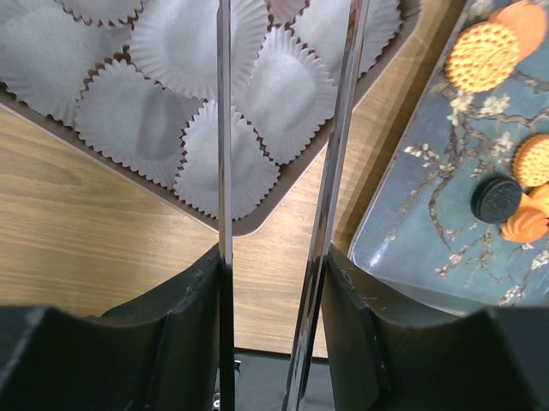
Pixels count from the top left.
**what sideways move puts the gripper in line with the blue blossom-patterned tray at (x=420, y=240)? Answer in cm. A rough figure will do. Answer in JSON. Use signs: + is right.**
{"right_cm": 14}

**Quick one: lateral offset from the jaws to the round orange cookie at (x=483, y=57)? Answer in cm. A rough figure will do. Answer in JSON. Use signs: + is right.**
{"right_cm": 15}

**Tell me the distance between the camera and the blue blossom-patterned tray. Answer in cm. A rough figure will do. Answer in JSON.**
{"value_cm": 32}

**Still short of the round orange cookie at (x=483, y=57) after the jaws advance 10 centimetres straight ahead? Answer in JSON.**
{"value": true}

